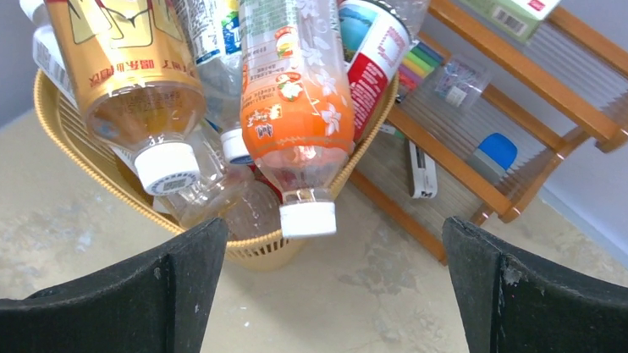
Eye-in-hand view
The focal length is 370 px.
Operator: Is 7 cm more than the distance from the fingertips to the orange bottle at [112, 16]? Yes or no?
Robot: No
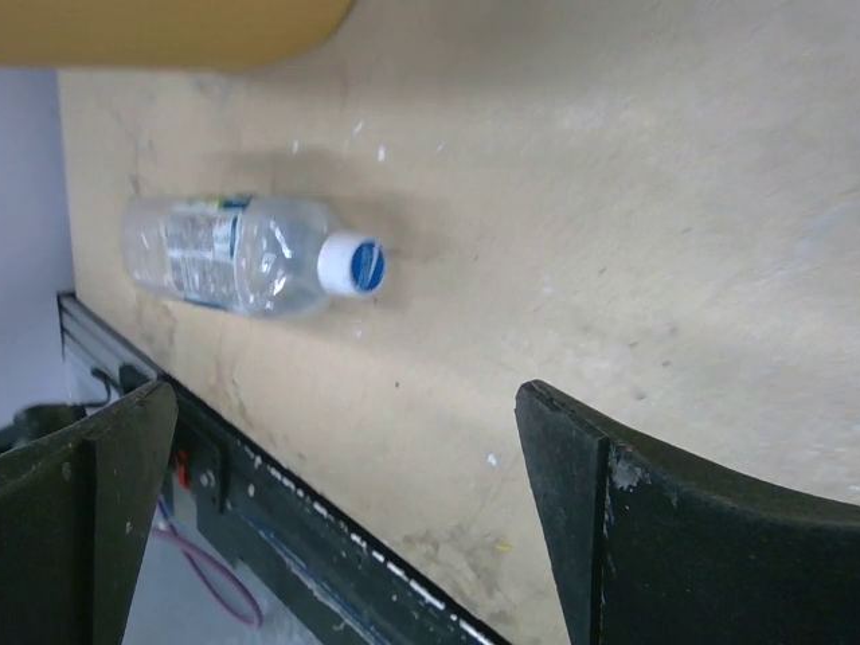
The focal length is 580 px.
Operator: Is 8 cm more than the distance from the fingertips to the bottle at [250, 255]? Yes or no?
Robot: No
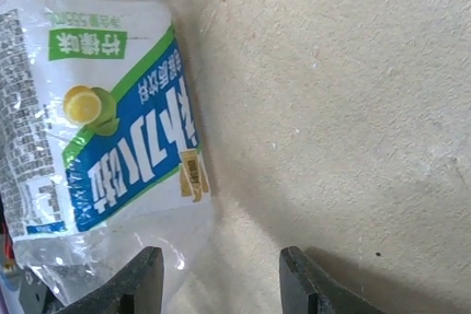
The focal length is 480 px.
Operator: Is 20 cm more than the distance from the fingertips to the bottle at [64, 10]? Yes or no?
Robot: Yes
